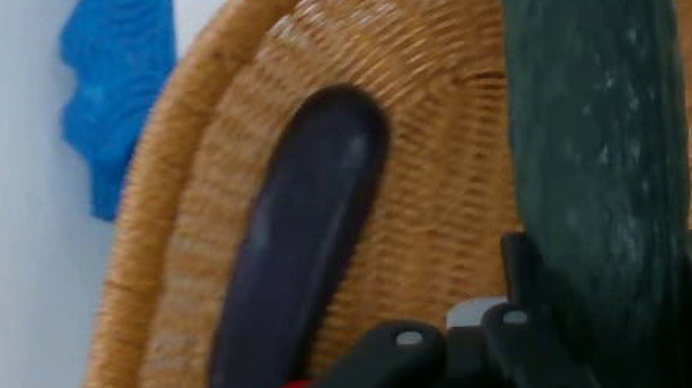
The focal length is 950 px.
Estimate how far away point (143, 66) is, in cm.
70.8
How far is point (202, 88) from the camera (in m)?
0.35
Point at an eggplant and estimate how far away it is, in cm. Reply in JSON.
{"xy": [287, 259], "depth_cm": 35.1}
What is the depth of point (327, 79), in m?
0.36
